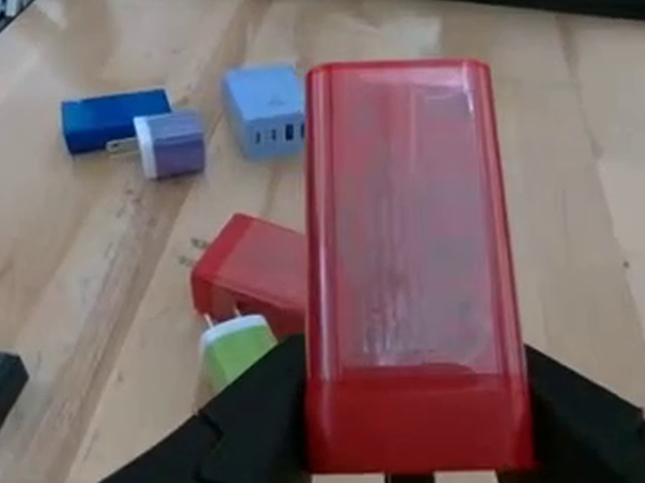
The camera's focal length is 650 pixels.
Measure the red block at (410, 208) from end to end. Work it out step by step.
Physical size ≈ 5.2 cm
Edges: (405, 63), (420, 472)
Size in pixels = √((420 - 405)² + (472 - 63)²) = 409 px
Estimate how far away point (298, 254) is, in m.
0.288
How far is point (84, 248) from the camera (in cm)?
32.0
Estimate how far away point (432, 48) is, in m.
0.487
